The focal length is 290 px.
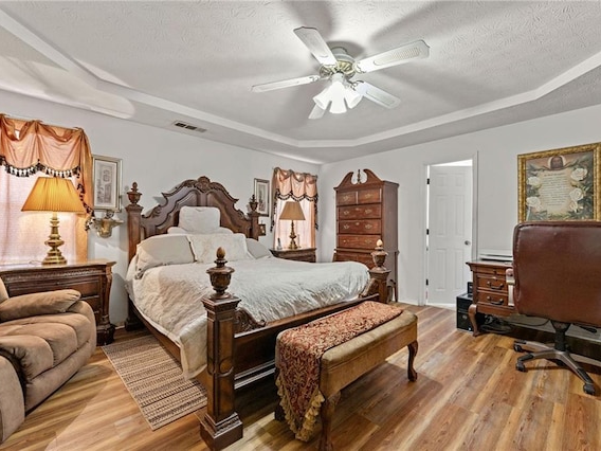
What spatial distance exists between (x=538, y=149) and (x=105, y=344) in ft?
17.1

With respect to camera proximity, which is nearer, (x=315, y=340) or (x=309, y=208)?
(x=315, y=340)

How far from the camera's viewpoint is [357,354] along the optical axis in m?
1.70

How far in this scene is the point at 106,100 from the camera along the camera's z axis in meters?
3.00

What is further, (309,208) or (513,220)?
(309,208)

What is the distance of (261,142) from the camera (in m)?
4.34

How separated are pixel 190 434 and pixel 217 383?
1.28ft

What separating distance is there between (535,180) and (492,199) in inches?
19.4

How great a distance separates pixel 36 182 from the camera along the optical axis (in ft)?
8.90

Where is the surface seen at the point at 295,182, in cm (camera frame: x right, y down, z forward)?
(-9, -80, 532)

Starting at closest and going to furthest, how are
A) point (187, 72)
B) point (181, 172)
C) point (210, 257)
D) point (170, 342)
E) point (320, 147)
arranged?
point (170, 342) < point (187, 72) < point (210, 257) < point (181, 172) < point (320, 147)

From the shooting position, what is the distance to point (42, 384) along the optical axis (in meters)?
1.84

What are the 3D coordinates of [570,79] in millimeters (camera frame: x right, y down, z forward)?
(2377, -1278, 2454)

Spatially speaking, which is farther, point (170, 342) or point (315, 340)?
point (170, 342)

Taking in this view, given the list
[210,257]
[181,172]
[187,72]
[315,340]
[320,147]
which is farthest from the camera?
[320,147]

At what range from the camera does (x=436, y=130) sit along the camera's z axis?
3.78m

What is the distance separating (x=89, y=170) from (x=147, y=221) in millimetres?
788

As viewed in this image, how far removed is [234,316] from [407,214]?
12.0 ft

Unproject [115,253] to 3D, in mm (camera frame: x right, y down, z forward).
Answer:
(-2161, 329, 3394)

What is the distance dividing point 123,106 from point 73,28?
1.18 meters

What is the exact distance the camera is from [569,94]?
107 inches

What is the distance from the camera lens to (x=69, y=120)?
3.11 meters

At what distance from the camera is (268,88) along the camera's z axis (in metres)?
2.34
